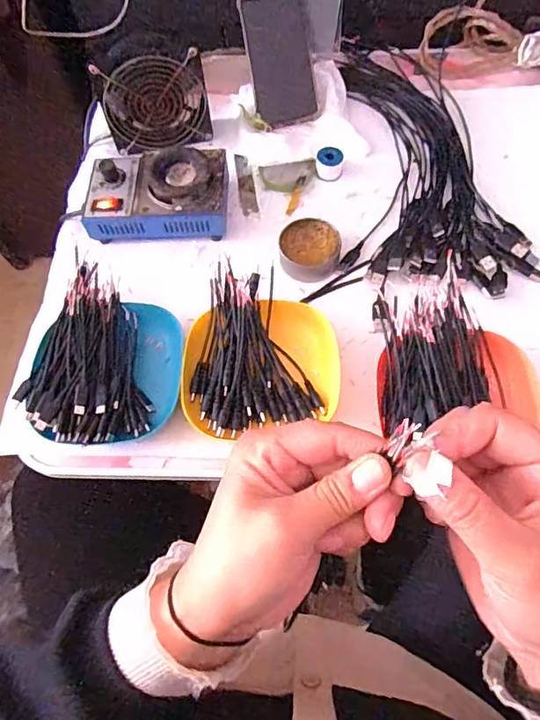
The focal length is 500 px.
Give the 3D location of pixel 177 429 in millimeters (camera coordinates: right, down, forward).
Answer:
(-86, 65, 463)

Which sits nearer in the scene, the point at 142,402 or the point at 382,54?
the point at 142,402

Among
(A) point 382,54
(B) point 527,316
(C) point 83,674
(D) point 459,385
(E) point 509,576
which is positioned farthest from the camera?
(A) point 382,54

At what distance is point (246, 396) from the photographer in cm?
44.1

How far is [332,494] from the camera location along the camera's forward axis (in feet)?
0.76

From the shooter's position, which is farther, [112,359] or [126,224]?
[126,224]

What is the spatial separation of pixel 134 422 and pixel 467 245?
14.77 inches

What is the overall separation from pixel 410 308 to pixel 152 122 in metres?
0.38

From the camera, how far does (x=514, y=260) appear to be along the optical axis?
0.51 meters

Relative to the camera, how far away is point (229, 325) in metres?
0.46

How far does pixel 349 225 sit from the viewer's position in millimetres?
547

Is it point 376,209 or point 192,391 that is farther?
point 376,209

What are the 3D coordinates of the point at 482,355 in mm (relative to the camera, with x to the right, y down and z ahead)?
(190, -4, 447)

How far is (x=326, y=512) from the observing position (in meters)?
0.23

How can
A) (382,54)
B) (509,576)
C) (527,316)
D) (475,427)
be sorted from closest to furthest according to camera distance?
(509,576), (475,427), (527,316), (382,54)

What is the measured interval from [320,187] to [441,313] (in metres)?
0.23

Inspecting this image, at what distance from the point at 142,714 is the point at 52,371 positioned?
11.45 inches

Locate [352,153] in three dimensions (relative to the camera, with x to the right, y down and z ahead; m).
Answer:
(0.098, -0.246, 0.595)

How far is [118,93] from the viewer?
55.5 cm

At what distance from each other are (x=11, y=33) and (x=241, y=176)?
0.43 metres

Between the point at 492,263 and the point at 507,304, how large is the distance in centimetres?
4.5

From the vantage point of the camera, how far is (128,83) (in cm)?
54.5

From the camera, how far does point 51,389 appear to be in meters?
0.44
